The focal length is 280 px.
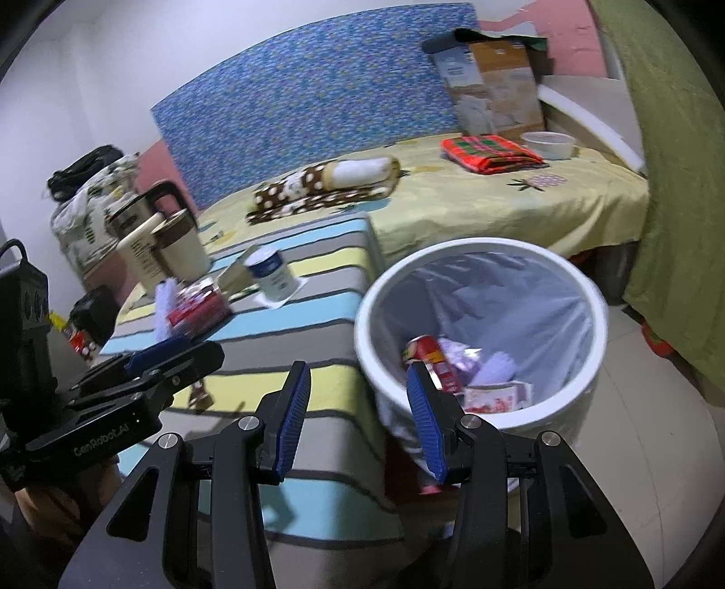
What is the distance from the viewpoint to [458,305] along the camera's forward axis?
0.357m

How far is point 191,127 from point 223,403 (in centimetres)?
167.9

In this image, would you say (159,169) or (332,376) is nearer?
(332,376)

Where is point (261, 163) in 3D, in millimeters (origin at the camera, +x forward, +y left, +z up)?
(1371, 524, 772)

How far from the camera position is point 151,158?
3.889ft

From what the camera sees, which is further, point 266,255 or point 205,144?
point 205,144

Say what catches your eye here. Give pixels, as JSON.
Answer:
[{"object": "red can", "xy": [431, 358]}]

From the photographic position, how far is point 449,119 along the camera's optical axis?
1.203m

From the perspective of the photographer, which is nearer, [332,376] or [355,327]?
[332,376]

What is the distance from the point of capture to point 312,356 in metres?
0.255

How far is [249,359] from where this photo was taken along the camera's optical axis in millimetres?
276

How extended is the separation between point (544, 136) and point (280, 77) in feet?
4.235

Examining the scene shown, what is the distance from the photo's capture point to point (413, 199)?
66.7 cm

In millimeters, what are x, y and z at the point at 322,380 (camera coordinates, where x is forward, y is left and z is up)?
(230, 27, -67)

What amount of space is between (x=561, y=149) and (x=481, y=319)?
0.872m

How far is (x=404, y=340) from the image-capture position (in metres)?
0.334

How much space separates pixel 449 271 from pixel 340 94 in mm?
1319

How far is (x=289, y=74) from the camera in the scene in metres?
1.059
